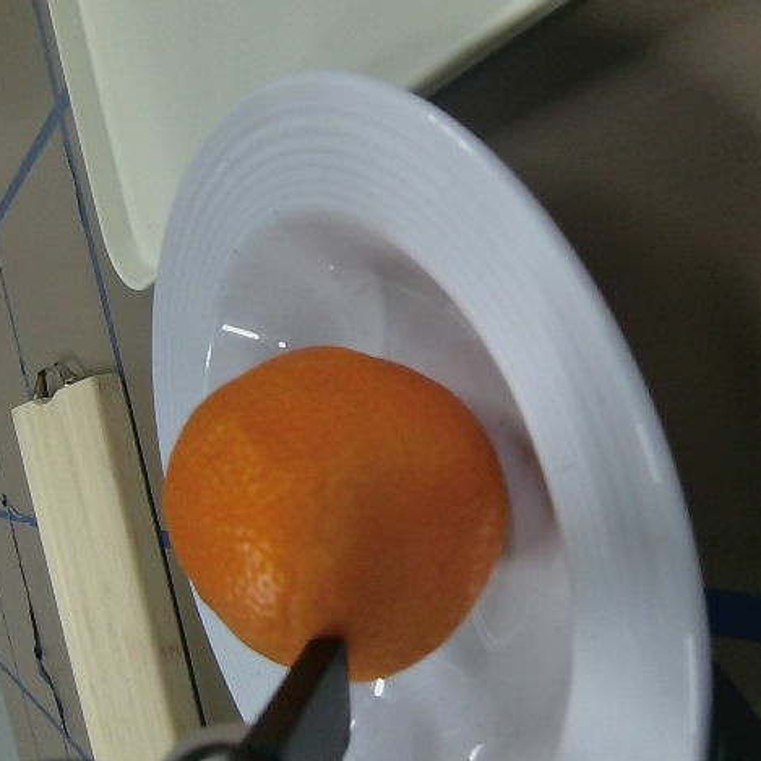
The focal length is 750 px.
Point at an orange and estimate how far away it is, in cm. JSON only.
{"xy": [335, 494], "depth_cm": 14.2}
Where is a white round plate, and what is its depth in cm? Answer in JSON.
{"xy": [343, 218], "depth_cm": 16.9}
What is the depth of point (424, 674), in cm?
22.0
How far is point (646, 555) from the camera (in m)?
0.111
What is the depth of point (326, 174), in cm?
16.6
